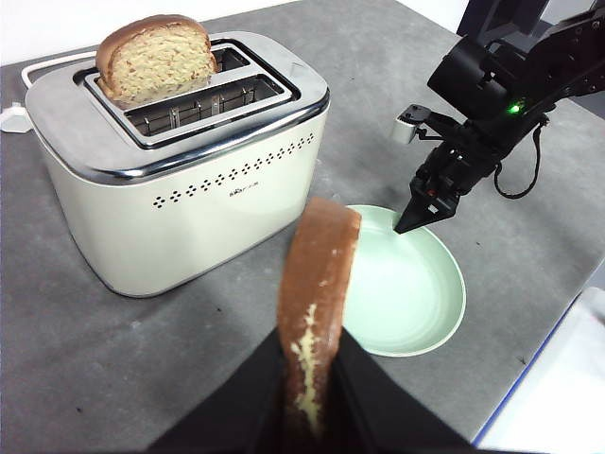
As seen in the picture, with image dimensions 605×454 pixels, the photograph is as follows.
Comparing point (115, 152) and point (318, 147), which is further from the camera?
point (318, 147)

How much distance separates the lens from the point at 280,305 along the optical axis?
10.0 centimetres

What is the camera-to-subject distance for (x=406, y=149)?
2.277 feet

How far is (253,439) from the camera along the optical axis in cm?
7.3

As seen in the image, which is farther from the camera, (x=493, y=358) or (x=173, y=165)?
(x=493, y=358)

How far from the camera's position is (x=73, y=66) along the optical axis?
0.370 metres

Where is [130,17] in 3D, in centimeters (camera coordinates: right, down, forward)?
(-31.1, -36.6, 75.2)

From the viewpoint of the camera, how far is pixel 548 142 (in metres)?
0.787

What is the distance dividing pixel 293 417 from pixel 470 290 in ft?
1.582

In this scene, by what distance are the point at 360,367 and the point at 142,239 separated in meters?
0.309

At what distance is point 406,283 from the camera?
0.516 m

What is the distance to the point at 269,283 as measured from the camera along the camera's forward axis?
0.483 metres

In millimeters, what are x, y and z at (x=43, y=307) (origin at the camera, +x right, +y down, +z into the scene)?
(-258, 78, 418)

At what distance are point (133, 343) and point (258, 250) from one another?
0.551 feet

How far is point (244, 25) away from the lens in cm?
87.5

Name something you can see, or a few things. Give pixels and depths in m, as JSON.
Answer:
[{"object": "bread", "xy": [317, 294], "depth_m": 0.097}, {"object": "table", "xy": [114, 370], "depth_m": 0.392}]

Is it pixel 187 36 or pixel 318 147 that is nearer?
pixel 187 36

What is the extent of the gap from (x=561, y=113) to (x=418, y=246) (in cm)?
54.7
